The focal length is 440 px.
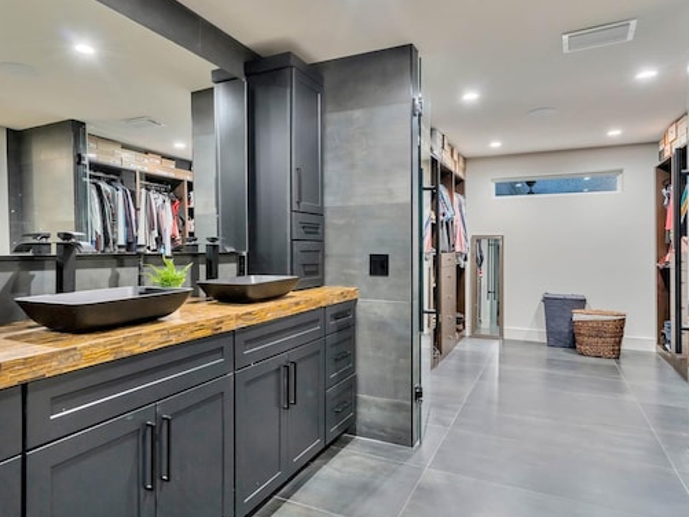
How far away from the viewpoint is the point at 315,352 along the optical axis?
2465 mm

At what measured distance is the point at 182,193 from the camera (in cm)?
246

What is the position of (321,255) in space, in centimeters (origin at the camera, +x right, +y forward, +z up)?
(-17, 302, 3)

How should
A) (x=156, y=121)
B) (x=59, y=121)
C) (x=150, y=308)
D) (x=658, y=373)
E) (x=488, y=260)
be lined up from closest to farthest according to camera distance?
(x=150, y=308) → (x=59, y=121) → (x=156, y=121) → (x=658, y=373) → (x=488, y=260)

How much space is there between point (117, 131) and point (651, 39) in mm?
3128

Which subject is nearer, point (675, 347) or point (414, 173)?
point (414, 173)

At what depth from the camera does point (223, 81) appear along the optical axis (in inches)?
103

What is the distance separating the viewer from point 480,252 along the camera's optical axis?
6.36 m

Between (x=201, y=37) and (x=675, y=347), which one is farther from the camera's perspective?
(x=675, y=347)

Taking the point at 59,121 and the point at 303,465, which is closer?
the point at 59,121

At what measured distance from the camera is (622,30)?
101 inches

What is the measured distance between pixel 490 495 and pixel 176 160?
8.05 ft

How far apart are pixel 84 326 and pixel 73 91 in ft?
3.78

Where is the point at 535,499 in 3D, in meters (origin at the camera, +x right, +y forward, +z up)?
(0.96, 2.29, -1.22)

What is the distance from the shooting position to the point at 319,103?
298cm

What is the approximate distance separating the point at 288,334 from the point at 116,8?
171cm

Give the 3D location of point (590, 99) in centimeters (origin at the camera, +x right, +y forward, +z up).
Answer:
(211, 381, 137)

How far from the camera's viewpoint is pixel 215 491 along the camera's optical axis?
5.64 ft

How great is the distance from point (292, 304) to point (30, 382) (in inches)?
48.5

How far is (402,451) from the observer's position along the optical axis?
2.77 m

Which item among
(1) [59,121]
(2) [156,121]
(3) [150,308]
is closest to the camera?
(3) [150,308]

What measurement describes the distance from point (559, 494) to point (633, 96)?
3.23 meters

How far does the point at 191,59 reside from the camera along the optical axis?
235 cm
